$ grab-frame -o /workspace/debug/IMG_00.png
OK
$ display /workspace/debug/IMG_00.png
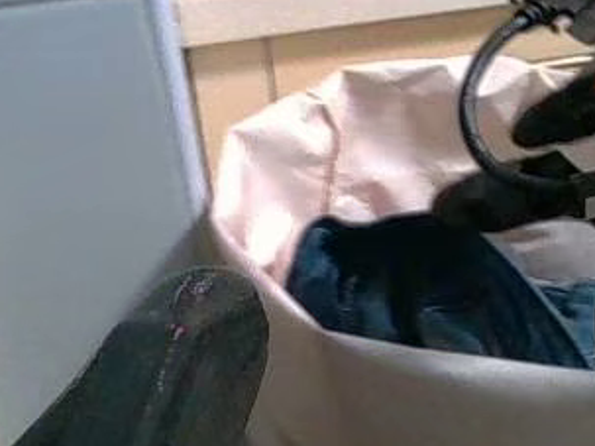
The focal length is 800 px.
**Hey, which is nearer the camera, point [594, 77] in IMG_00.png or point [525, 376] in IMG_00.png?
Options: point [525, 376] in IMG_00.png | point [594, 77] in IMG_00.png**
point [525, 376] in IMG_00.png

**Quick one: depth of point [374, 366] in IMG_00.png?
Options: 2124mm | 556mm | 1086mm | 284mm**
284mm

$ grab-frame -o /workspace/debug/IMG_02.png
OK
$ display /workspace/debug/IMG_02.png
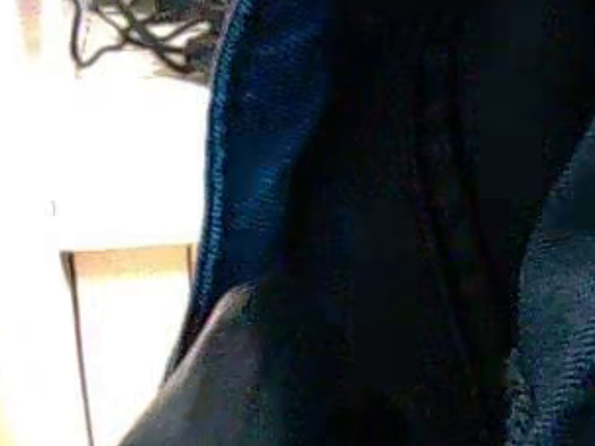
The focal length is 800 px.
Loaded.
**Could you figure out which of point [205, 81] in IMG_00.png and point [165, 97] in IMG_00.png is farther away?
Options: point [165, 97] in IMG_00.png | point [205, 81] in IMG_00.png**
point [205, 81] in IMG_00.png

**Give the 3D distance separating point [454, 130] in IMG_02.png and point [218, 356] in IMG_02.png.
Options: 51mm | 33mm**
51mm

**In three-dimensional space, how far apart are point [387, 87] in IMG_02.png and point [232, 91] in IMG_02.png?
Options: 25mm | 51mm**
25mm

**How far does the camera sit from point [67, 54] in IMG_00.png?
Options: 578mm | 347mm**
347mm

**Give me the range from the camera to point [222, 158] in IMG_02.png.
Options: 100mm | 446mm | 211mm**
100mm

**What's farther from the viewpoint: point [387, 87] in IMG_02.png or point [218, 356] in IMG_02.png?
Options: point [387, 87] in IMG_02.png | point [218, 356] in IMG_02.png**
point [387, 87] in IMG_02.png

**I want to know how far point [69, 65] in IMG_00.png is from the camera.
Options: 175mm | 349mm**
349mm

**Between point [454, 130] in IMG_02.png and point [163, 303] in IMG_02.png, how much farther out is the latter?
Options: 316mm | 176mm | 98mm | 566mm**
316mm

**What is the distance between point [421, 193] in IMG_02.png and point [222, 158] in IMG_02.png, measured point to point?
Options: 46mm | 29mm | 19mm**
29mm

